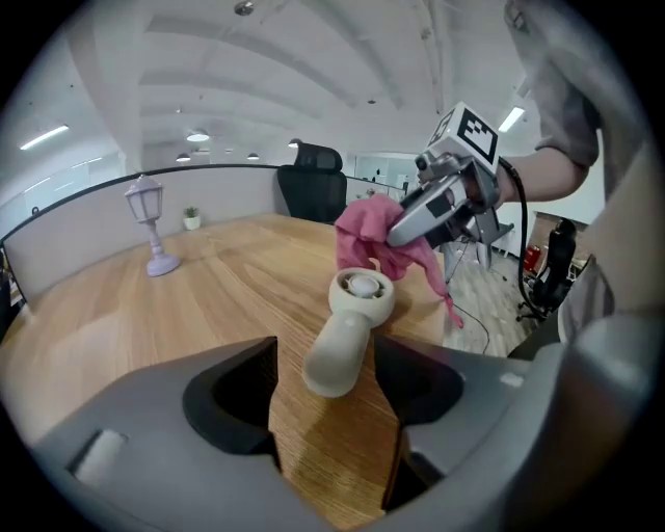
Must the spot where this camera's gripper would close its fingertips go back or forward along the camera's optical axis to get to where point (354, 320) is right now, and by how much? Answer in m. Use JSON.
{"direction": "forward", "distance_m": 0.022}

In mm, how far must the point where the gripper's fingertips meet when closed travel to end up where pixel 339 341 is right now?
6

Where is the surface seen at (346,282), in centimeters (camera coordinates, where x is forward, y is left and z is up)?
(17.2, -2.0, -2.1)

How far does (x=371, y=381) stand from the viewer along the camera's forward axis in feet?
0.368

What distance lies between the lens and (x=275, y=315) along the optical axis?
0.176 m

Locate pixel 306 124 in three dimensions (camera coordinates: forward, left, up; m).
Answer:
(4.640, 0.833, 5.192)

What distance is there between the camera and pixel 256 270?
264 mm

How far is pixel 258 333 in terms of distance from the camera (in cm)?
15.1

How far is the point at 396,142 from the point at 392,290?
19.116ft

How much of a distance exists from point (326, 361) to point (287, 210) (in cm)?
93.0

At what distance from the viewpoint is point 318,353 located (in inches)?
4.07

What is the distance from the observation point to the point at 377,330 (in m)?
0.162

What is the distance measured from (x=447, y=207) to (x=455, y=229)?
0.068 metres

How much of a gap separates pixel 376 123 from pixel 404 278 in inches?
232.92

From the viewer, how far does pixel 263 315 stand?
174 mm

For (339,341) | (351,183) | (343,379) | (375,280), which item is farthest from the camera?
(351,183)

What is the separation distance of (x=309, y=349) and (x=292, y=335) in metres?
0.025

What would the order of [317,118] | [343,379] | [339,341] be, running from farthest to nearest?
[317,118] > [339,341] > [343,379]

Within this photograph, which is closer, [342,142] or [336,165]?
[336,165]

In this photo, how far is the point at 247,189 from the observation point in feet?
2.200

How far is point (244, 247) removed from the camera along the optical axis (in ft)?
1.166

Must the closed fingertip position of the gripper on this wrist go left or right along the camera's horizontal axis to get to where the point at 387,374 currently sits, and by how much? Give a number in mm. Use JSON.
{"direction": "right", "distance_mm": 24}

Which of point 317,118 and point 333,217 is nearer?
point 333,217

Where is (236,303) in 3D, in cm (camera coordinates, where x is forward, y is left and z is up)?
(18.6, 12.2, -5.4)

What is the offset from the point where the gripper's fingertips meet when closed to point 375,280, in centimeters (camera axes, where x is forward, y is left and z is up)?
(6.1, -4.5, 3.5)

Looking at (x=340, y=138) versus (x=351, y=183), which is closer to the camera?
(x=351, y=183)

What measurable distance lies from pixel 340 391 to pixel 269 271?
0.729 feet
